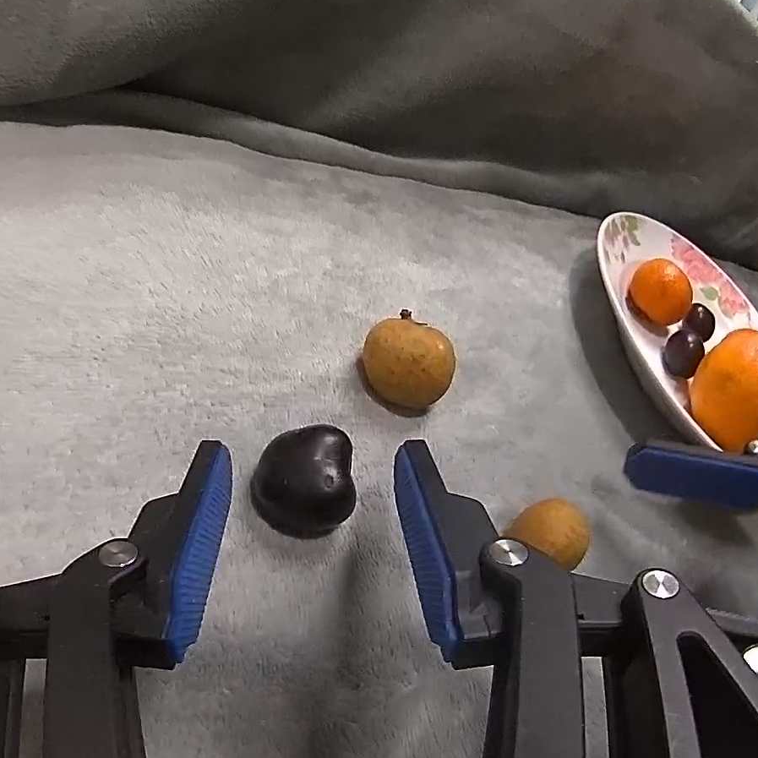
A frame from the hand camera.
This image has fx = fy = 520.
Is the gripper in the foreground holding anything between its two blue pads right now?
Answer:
No, nothing yet.
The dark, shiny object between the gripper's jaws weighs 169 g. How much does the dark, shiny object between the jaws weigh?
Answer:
169 g
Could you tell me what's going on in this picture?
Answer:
Black gripper jaws with blue pads are open on either side of a dark, rounded object on a grey fuzzy cloth, with brownish fruit nearby and a floral dish of orange and dark fruit at the right.
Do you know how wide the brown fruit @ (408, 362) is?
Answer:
3.0 cm
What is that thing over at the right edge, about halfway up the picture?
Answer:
It's a white dish with a floral pattern, holding orange and dark fruit.
